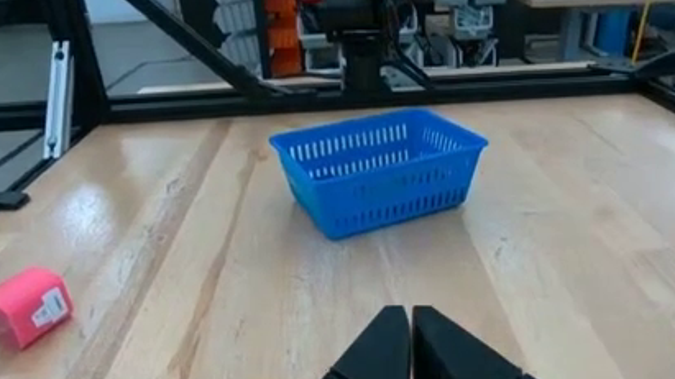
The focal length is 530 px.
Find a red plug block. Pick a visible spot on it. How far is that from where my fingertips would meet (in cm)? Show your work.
Where the fingertips would meet: at (407, 325), depth ≈ 10.9 cm
Red plug block: at (27, 305), depth ≈ 31.5 cm
Forward = object depth − fingertip depth = 31.5 − 10.9 = 20.6 cm
Right of the fingertips ≈ -20.7 cm
Down from the fingertips ≈ 2.4 cm
Distance = √(forward² + right² + down²) = √(20.6² + (-20.7)² + 2.4²) = 29.3 cm
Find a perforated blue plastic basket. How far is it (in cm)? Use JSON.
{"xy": [394, 145], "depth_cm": 50.7}
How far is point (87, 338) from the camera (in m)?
0.329
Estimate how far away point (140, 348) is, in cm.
32.0
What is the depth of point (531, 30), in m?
3.275
